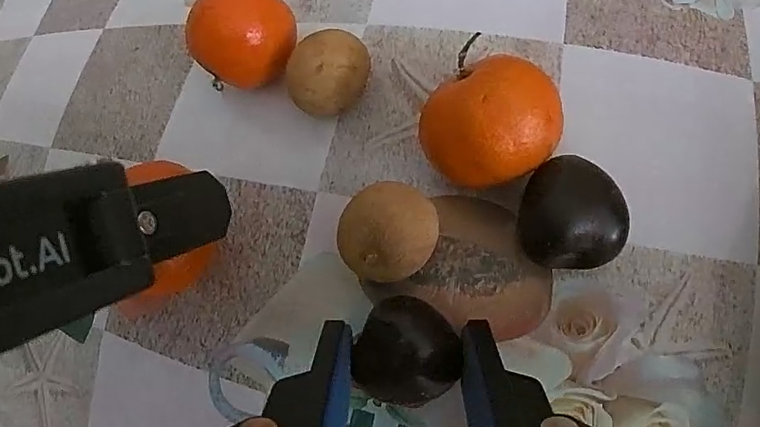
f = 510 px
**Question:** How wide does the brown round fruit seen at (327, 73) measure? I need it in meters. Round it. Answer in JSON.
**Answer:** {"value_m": 0.02}

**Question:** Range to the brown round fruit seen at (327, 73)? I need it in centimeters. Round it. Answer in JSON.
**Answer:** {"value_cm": 13}

